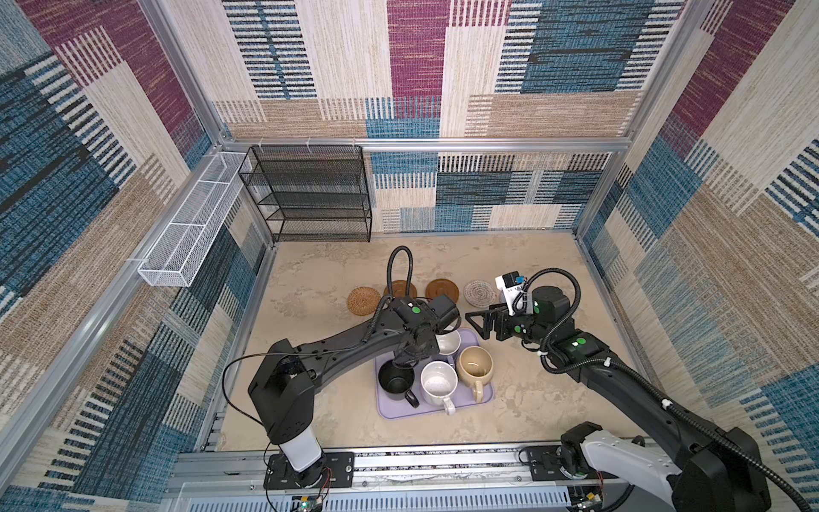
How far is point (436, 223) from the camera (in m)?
1.235
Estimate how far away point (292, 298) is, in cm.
105.2
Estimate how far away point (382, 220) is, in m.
1.221
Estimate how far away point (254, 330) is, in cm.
99.8
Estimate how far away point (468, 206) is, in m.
1.183
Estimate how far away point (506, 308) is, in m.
0.711
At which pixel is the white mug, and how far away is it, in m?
(439, 379), 0.866 m
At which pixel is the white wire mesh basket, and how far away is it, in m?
(182, 245), 0.738 m
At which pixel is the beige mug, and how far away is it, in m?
(474, 364), 0.893 m
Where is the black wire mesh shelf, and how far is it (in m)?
(300, 191), 1.111 m
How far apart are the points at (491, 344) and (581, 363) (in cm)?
39.2
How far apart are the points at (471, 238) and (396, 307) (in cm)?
73.9
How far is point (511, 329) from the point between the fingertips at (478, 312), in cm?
11.2
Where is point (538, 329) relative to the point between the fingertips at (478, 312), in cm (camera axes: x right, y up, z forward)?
9.5, -1.5, -14.1
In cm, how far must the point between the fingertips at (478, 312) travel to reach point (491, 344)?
19.4
